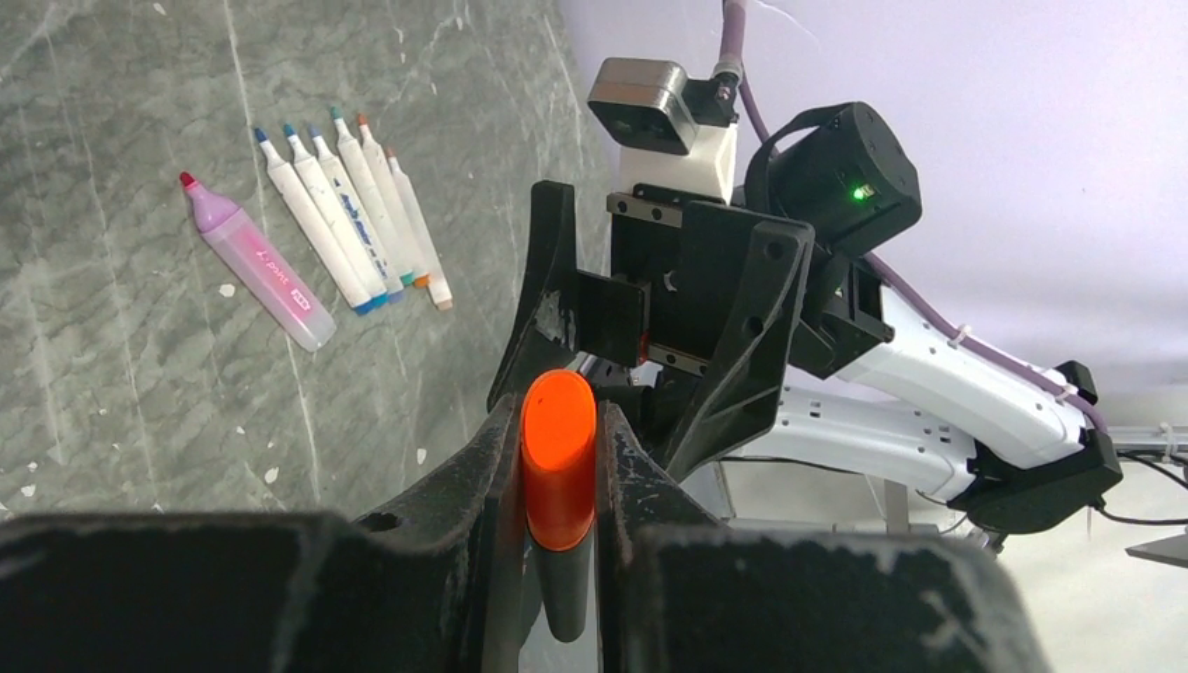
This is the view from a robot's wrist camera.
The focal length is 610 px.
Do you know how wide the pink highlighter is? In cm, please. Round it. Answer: 2 centimeters
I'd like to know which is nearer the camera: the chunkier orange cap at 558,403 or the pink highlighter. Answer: the chunkier orange cap
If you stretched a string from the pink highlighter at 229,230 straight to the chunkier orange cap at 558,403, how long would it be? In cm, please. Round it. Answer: 24 centimeters
